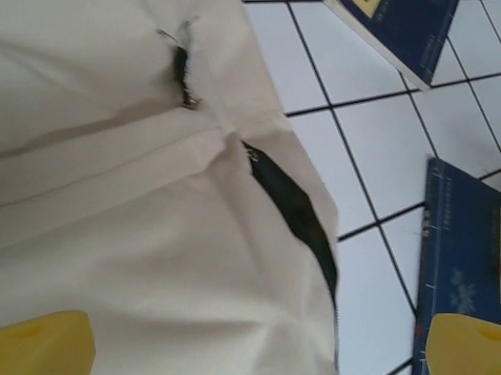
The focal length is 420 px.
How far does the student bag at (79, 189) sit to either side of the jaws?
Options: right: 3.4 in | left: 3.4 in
left: 3.4 in
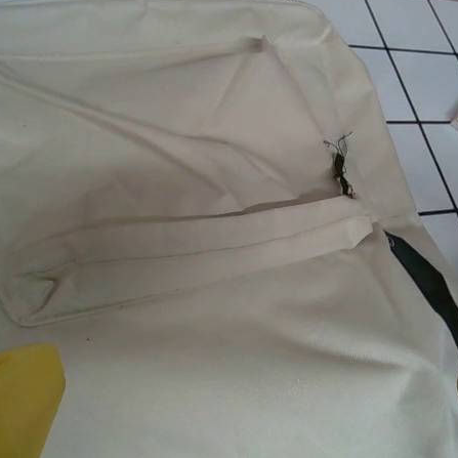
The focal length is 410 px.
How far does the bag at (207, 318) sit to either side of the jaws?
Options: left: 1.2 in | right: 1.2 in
left: 1.2 in
